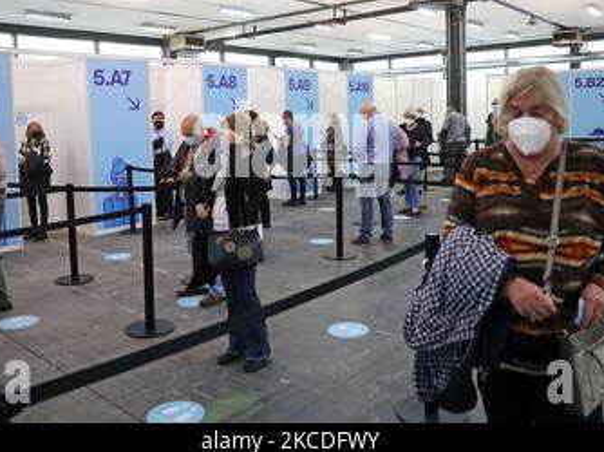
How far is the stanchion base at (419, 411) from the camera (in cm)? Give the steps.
Edges: (394, 413), (468, 414)
True size across the view ≈ 35.4 cm
Size in pixels = √((468 - 394)² + (414 - 413)²) = 74 px
Focal length ≈ 560 px
Depth = focal length · true size / size in pixels = 560 · 35.4 / 74 = 267.9 cm
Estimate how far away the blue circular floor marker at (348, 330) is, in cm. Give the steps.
Edges: (326, 330), (369, 330)
True size across the view ≈ 29.1 cm
Size in pixels = 369 - 326 = 43 px
Depth = focal length · true size / size in pixels = 560 · 29.1 / 43 = 379.0 cm
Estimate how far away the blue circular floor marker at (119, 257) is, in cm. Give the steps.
Edges: (103, 256), (131, 256)
True size across the view ≈ 29.4 cm
Size in pixels = 131 - 103 = 28 px
Depth = focal length · true size / size in pixels = 560 · 29.4 / 28 = 588.0 cm
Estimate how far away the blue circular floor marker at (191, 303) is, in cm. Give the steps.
Edges: (176, 302), (201, 301)
True size across the view ≈ 19.4 cm
Size in pixels = √((201 - 176)² + (302 - 301)²) = 25 px
Depth = focal length · true size / size in pixels = 560 · 19.4 / 25 = 434.6 cm
